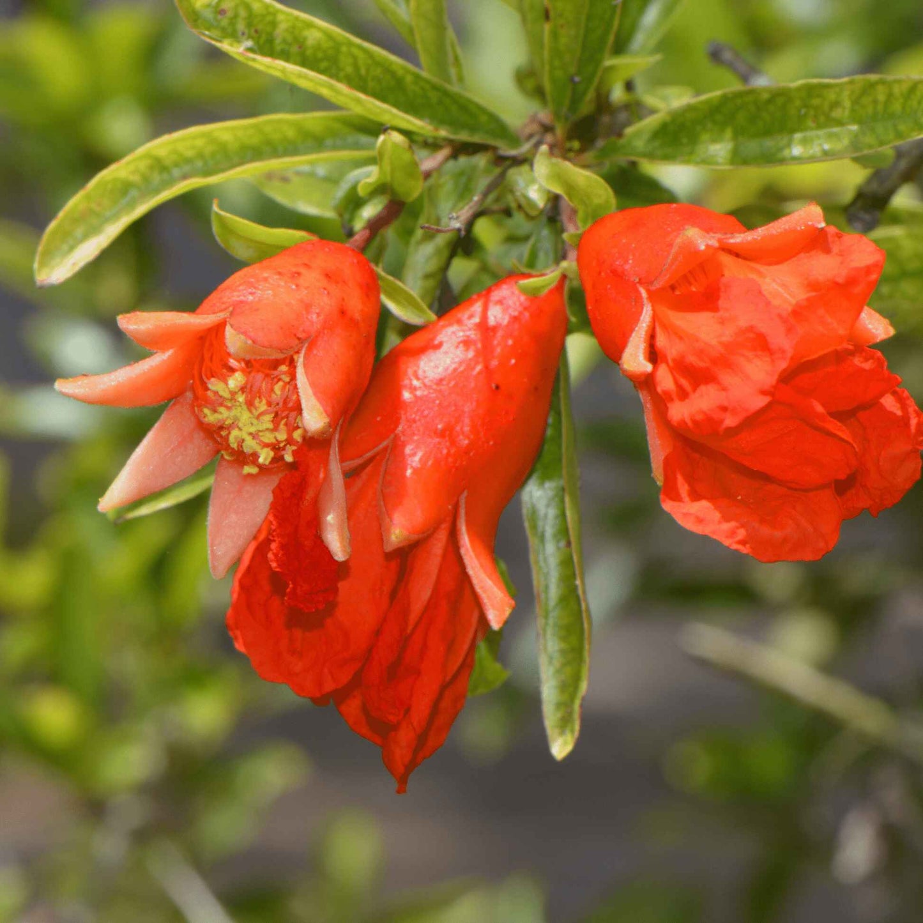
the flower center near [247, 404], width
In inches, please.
0.4 in
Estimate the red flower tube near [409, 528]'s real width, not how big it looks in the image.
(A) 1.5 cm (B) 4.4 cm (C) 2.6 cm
C
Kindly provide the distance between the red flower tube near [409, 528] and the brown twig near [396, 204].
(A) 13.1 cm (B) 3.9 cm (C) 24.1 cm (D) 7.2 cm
B
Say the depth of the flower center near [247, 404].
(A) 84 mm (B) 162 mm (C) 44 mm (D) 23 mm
B
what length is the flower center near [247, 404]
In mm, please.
14 mm
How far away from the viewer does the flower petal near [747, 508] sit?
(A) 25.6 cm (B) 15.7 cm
B
